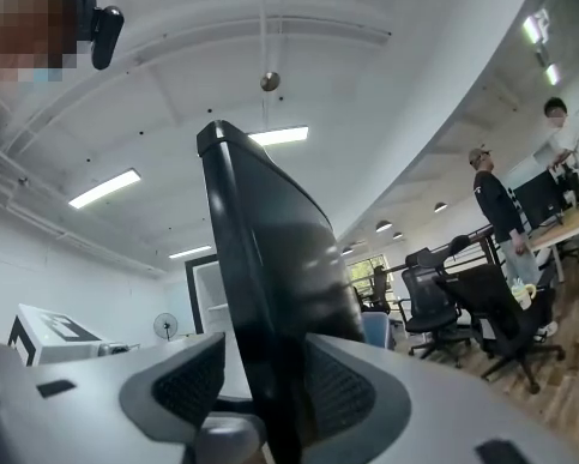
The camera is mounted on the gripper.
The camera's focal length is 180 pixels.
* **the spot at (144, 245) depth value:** 165.8 in
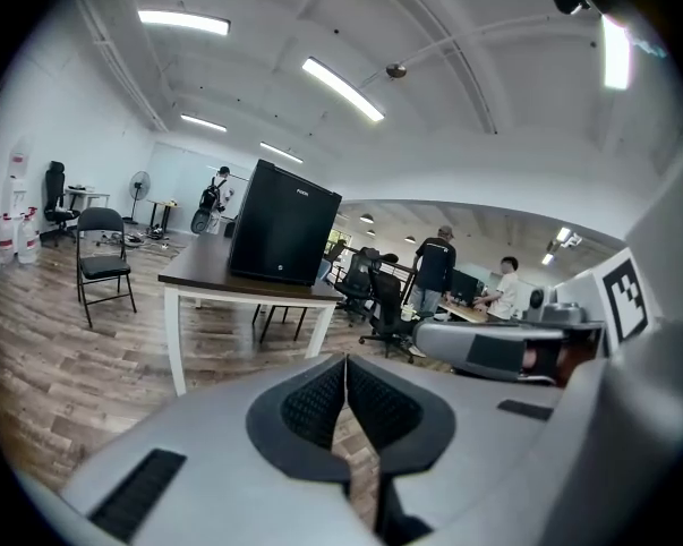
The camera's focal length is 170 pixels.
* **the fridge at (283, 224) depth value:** 28.0 in
